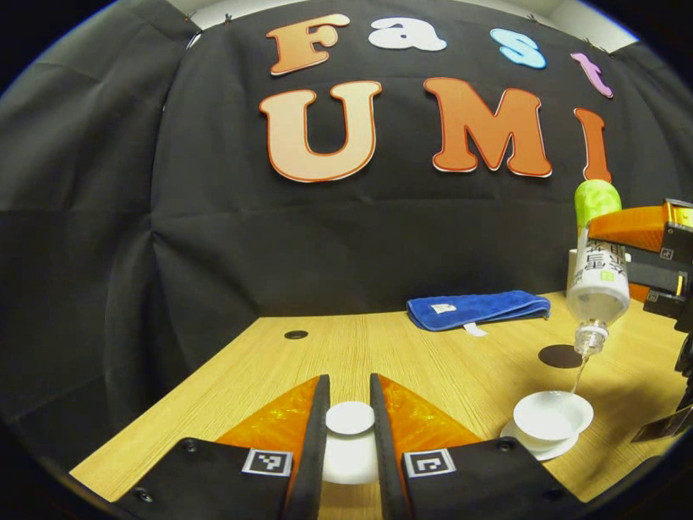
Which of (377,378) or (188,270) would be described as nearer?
(377,378)

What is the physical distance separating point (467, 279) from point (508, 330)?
206 mm

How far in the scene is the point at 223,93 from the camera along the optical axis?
0.565m

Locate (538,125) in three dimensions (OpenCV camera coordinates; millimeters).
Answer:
(541, -436, 527)

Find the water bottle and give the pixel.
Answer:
[597, 280]

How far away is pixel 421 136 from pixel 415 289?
45.0 cm

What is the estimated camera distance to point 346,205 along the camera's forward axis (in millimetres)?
647

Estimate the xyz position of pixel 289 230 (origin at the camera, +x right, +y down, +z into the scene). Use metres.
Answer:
(-0.143, -0.084, 0.662)

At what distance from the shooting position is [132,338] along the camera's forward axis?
1.490 ft

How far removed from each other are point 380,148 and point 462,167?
0.214 metres

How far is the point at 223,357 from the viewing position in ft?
1.535

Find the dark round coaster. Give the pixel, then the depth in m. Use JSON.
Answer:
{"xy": [559, 356], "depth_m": 0.338}

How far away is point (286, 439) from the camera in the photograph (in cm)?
8.0

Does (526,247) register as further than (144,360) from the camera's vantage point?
Yes

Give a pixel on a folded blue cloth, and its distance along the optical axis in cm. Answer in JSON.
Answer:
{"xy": [477, 309], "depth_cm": 60.1}

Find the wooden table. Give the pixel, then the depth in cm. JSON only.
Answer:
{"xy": [396, 353], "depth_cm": 47.9}

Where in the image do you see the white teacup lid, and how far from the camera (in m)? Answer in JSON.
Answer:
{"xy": [350, 418], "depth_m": 0.101}

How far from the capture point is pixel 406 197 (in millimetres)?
635

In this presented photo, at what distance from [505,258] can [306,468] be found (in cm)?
74.2

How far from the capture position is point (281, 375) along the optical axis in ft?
1.325

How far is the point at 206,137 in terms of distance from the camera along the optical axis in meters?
0.582

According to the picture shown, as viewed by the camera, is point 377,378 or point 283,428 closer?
point 283,428
